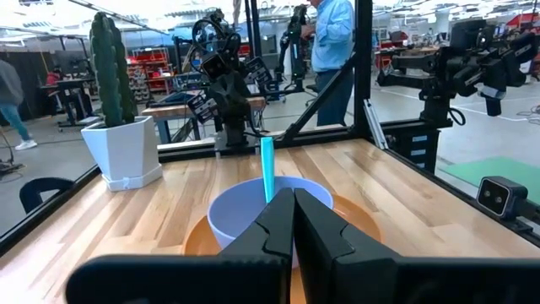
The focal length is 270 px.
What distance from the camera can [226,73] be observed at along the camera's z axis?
680mm

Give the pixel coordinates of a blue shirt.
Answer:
(333, 34)

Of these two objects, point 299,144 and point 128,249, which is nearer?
point 128,249

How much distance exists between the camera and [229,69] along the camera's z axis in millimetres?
677

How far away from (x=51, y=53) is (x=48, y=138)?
141.8 centimetres

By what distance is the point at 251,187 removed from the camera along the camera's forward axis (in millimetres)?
396

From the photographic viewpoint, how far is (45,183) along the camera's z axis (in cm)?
59.4

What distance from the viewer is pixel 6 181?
3.03m

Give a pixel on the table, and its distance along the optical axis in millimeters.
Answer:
[405,194], 485 millimeters

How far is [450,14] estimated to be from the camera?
408.6 centimetres

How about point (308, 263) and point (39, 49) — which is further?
point (39, 49)

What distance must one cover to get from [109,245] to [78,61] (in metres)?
5.44

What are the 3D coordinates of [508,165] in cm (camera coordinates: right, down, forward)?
(216.0, 10.4, 247.0)

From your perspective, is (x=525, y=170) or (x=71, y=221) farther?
(x=525, y=170)

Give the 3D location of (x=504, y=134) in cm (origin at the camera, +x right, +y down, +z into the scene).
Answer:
(275.8, -23.6, 321.1)

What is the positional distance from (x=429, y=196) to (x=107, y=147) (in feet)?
2.09

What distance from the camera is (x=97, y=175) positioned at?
707 millimetres

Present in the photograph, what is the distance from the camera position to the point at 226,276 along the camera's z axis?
34mm

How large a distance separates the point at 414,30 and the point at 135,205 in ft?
16.13
